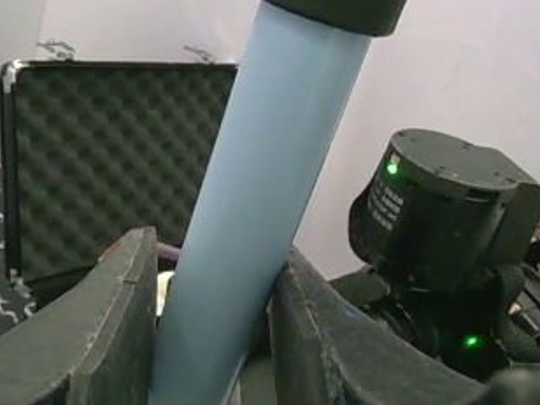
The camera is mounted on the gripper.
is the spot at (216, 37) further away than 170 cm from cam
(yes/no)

no

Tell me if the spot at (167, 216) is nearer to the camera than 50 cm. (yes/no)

no

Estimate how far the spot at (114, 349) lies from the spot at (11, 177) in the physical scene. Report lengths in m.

about 0.540 m

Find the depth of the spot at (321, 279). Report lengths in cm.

about 11.7 cm

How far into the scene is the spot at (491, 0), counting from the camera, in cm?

about 69.2 cm

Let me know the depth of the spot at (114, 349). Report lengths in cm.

about 8.4 cm

